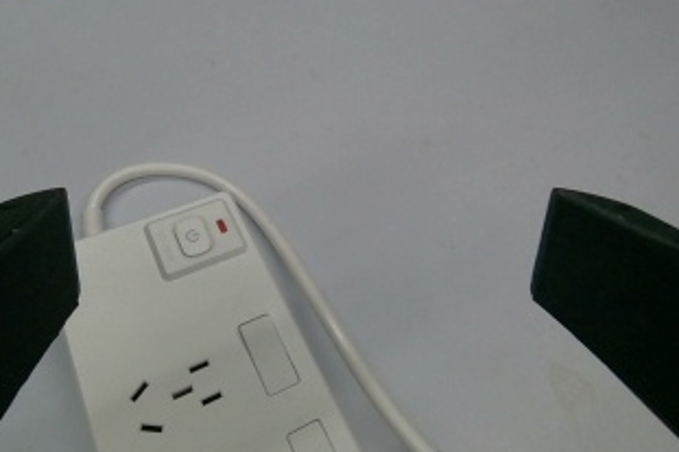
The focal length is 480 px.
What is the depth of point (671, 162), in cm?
29.7
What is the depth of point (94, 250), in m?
0.203
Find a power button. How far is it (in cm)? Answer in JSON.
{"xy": [191, 230], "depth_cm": 20.9}
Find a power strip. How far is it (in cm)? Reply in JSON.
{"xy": [206, 391], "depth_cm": 17.8}
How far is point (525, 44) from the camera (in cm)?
34.1
